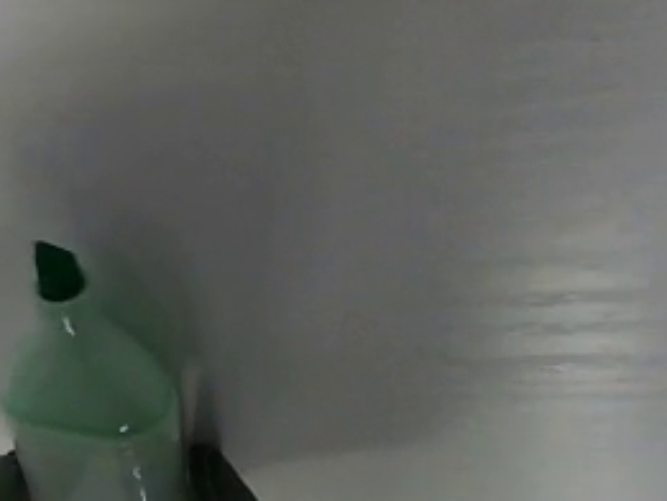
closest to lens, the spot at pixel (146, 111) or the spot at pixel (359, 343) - The spot at pixel (146, 111)
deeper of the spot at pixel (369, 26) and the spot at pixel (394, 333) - The spot at pixel (394, 333)
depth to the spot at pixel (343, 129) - 4 inches
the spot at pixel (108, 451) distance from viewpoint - 5 inches
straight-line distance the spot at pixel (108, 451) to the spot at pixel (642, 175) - 3 inches
